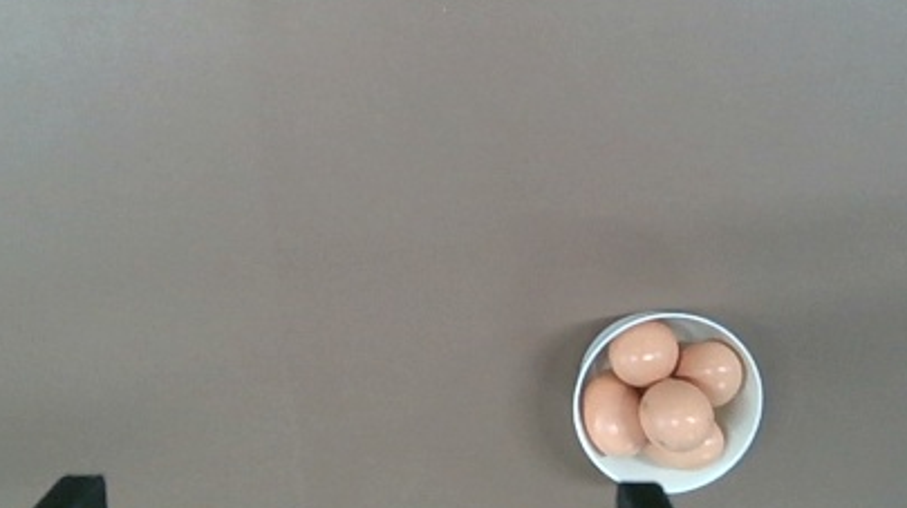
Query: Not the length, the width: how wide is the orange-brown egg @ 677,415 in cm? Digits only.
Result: 4
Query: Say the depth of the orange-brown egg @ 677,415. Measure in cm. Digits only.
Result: 51
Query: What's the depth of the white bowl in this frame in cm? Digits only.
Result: 55
